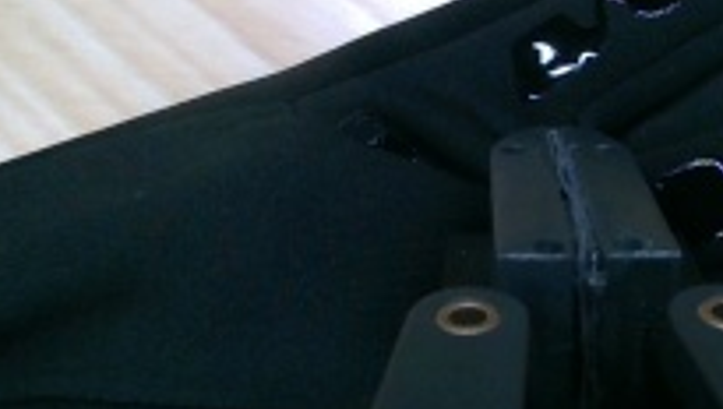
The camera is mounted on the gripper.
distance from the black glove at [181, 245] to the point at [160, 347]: 1.2cm.
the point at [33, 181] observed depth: 10.7cm.
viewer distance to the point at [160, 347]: 9.9cm.
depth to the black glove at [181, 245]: 10.1cm.
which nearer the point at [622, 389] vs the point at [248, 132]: The point at [622, 389].
